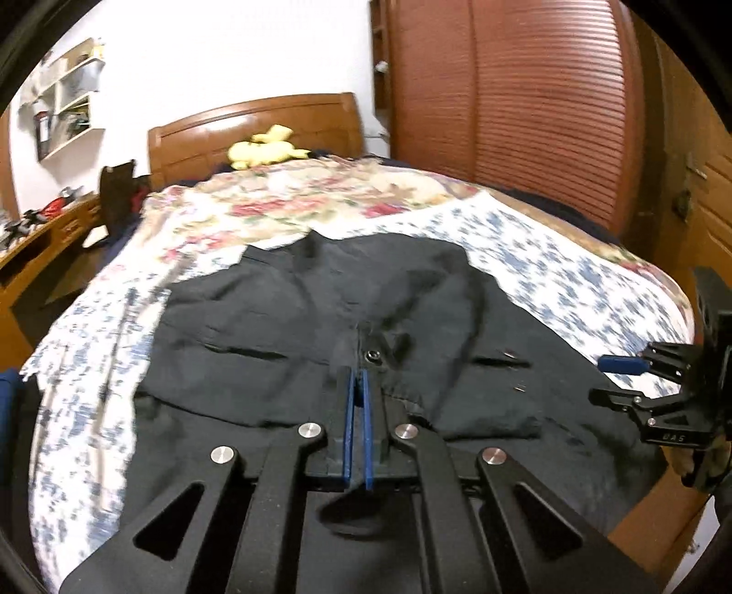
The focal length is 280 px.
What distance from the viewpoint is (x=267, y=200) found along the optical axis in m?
0.988

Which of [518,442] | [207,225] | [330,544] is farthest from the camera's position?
[207,225]

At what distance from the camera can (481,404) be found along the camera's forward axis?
0.215m

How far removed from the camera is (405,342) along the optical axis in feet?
0.981

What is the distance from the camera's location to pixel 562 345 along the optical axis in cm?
27.5

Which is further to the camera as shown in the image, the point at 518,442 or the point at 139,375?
the point at 139,375

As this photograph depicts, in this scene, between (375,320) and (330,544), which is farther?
(375,320)

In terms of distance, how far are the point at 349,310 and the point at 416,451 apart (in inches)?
12.76

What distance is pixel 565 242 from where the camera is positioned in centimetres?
50.5

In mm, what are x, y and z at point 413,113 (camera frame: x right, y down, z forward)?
(294, -1059, 1247)

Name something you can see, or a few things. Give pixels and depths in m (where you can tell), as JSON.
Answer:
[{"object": "snap button", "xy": [370, 354]}, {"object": "large black jacket", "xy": [284, 329], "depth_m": 0.335}, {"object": "slatted wooden wardrobe", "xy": [525, 114], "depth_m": 0.661}]

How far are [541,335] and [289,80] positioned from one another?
198.4 centimetres

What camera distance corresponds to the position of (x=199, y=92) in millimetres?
1164

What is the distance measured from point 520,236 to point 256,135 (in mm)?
1584

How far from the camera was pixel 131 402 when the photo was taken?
25.5cm

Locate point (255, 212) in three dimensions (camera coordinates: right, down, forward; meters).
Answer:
(-0.341, -0.317, 0.852)

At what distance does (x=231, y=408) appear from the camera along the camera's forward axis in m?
0.252

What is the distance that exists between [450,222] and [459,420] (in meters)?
0.562
